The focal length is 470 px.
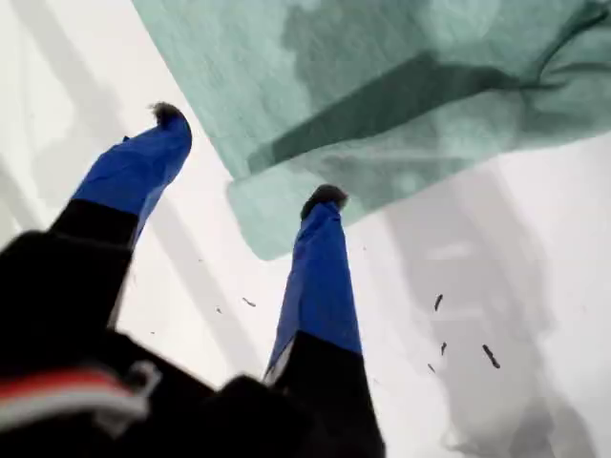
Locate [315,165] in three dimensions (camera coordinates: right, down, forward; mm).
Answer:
(7, -35, 256)

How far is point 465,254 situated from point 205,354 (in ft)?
0.73

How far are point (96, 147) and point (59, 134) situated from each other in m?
0.03

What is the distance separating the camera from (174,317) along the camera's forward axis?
0.37 meters

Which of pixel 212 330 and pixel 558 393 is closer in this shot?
pixel 558 393

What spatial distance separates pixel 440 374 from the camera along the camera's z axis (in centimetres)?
28.4

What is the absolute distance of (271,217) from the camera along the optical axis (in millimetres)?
286

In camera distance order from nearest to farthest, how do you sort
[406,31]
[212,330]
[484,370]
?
1. [406,31]
2. [484,370]
3. [212,330]

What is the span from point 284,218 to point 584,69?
0.545ft

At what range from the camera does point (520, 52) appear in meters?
0.19

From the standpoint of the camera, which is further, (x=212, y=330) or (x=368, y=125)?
(x=212, y=330)

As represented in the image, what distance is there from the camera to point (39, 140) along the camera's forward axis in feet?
1.12

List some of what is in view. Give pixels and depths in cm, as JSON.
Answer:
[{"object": "folded cloth", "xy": [382, 95], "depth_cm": 22.6}]

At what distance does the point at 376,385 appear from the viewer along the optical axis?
30.9 cm

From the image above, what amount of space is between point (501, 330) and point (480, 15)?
158mm

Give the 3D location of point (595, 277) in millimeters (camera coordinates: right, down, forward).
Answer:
(137, 22, 221)

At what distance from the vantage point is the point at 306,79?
0.24 m

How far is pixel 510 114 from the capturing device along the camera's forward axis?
0.20 m
